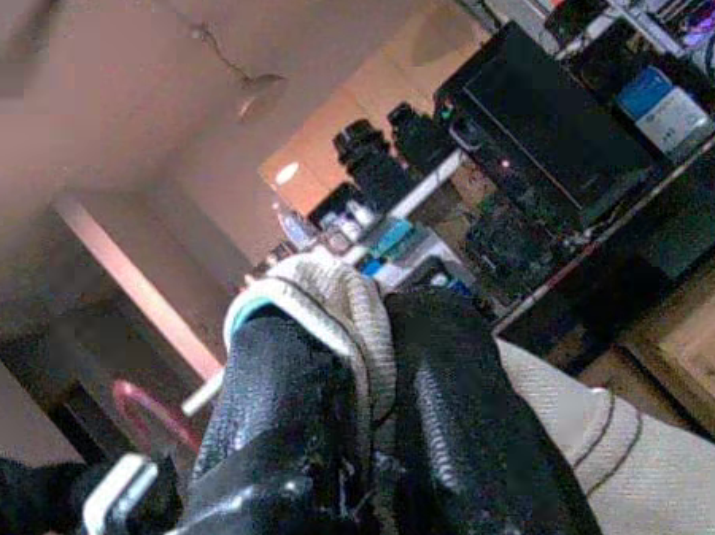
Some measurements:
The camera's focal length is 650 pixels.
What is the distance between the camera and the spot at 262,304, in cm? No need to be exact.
~7 centimetres
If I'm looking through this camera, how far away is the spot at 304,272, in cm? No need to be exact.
~8 centimetres
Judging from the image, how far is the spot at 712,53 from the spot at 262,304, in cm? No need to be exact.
~146 centimetres
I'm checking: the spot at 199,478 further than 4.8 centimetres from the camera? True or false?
True
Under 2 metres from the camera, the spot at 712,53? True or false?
True
